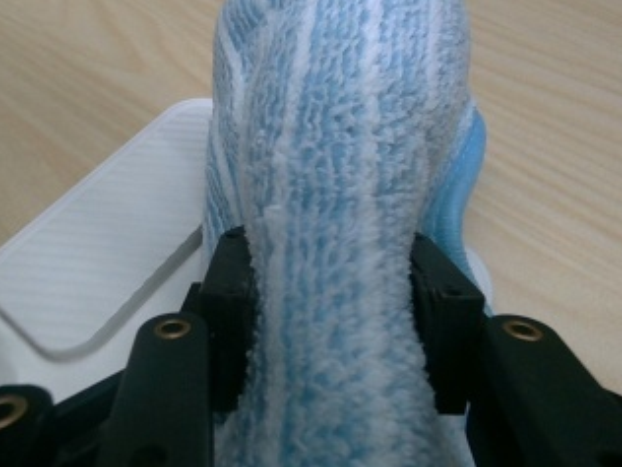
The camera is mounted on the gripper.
**Question:** closest to cam between the point at (58,369) and the cloth at (337,194)?
**Answer:** cloth at (337,194)

**Question:** closest to cam between the point at (500,66) and the point at (363,241)?
**Answer:** point at (363,241)

**Question:** closest to cam between the point at (315,174) and the point at (148,239)?
**Answer:** point at (315,174)

**Question:** How far is the point at (89,32) from me, looking through this camera? Measure in m. Digits only.
**Answer:** 0.199

